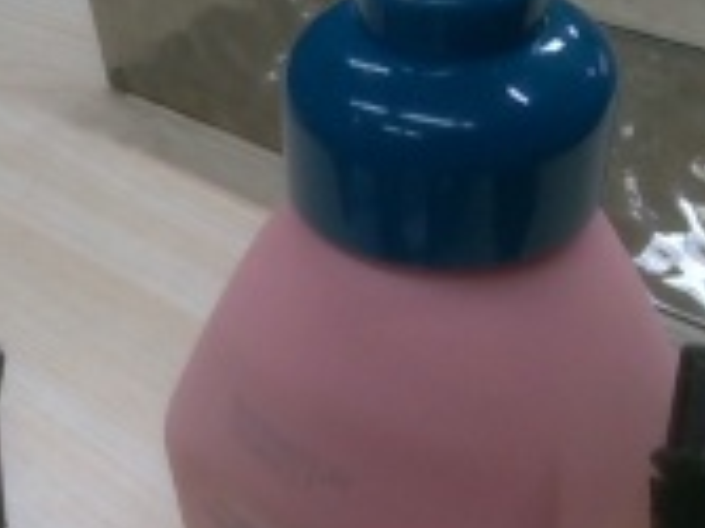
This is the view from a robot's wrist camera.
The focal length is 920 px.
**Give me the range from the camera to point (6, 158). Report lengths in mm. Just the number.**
328

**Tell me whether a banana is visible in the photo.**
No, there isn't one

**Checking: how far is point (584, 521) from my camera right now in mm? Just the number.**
119

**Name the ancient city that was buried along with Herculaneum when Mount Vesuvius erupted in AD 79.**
The city was Pompeii.

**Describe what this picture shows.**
A pink bottle with a shiny blue cap stands on a pale, wood-grained surface in front of a brownish, glossy object, with dark gripper parts at the edges.

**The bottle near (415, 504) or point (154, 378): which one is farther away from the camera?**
point (154, 378)

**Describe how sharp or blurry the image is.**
Soft and somewhat blurry

